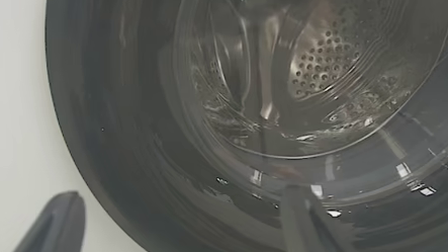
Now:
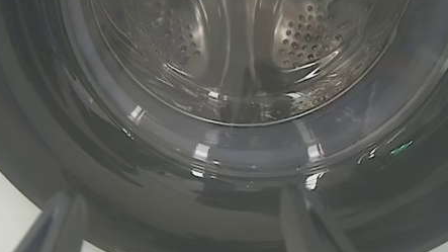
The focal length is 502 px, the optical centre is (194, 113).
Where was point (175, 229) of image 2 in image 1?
out of view
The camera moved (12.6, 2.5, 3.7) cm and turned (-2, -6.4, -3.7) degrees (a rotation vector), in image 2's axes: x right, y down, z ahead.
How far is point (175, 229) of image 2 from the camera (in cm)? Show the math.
Match in image 1: out of view, so can't triangulate
Estimated depth ≈ 41.7 cm
